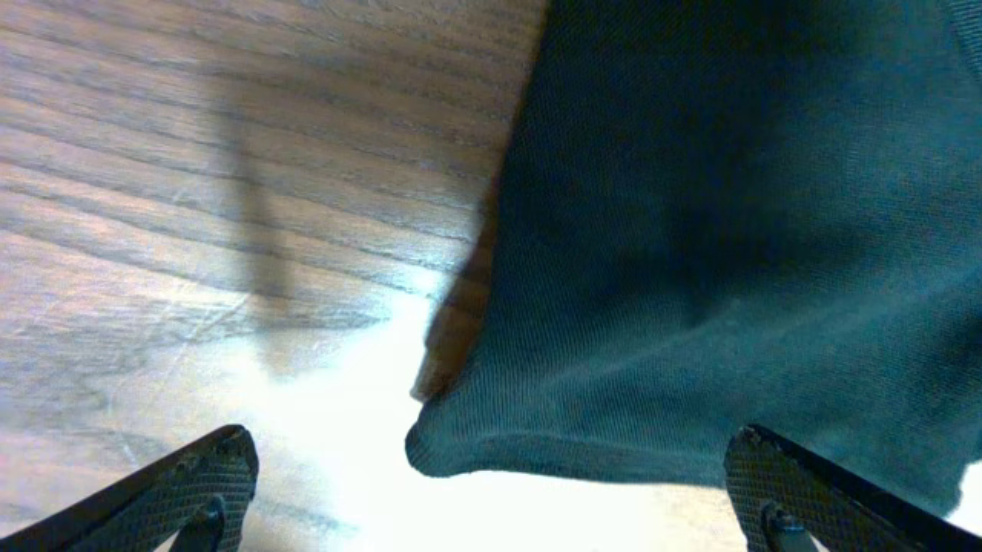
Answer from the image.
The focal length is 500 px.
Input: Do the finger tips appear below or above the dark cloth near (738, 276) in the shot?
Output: Below.
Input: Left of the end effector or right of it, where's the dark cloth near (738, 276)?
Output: Right.
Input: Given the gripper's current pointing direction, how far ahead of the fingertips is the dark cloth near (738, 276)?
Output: Around 3.6cm.
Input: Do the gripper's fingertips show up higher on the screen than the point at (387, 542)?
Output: Yes.
